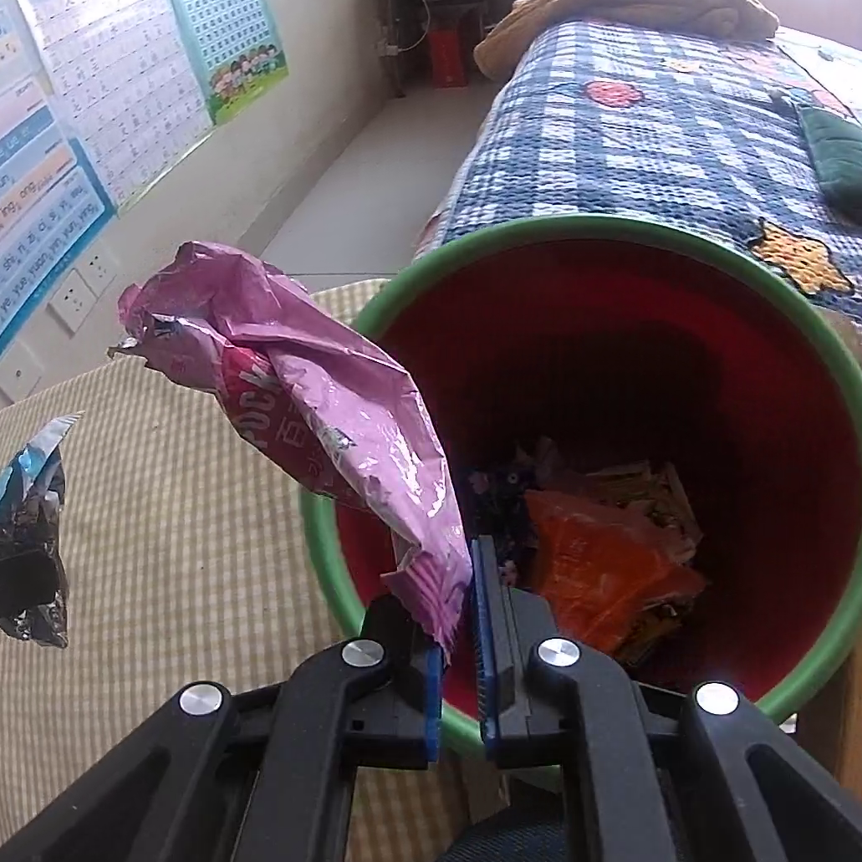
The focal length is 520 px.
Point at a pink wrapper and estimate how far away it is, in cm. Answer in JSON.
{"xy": [314, 395], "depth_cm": 9.6}
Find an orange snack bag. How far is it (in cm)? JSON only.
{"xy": [602, 560], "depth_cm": 26.5}
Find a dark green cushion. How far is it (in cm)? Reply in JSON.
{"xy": [858, 183], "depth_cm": 35.1}
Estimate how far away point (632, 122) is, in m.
0.473
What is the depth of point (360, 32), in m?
1.541
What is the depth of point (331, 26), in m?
1.350
